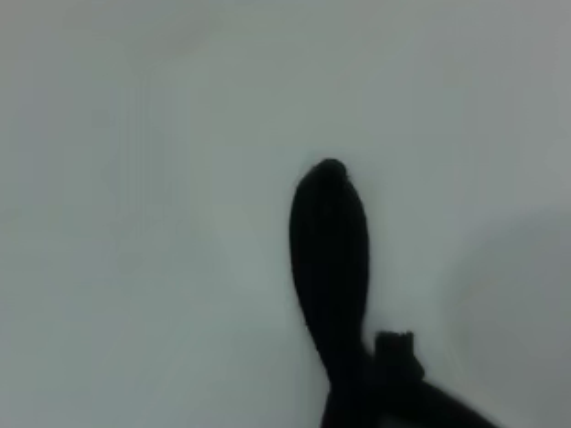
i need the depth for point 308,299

9.4 inches

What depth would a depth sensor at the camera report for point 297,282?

9.4 inches

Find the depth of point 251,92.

9.7 inches

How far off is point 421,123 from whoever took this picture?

9.7 inches

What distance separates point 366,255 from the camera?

9.4 inches

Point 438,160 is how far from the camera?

9.7 inches

